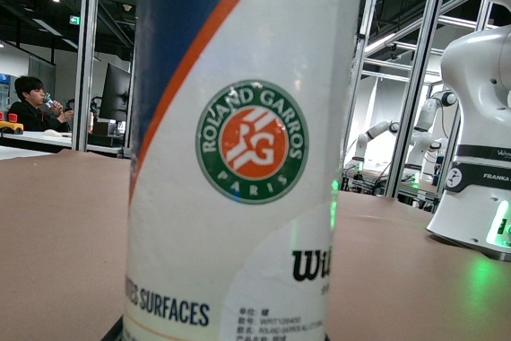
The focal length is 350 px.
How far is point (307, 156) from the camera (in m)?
0.093
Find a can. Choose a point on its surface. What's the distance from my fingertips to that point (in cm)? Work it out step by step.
Where the fingertips would meet: pixel (221, 336), depth: about 16.4 cm
Can: pixel (243, 66), depth: about 8.6 cm
Forward = object depth - fingertip depth = 8.6 - 16.4 = -7.8 cm
Right of the fingertips: about 1.0 cm
Down from the fingertips: about -9.6 cm
Straight-line distance = sqrt(forward^2 + right^2 + down^2) = sqrt((-7.8)^2 + 1.0^2 + (-9.6)^2) = 12.4 cm
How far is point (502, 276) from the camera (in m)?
0.475
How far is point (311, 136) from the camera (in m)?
0.093
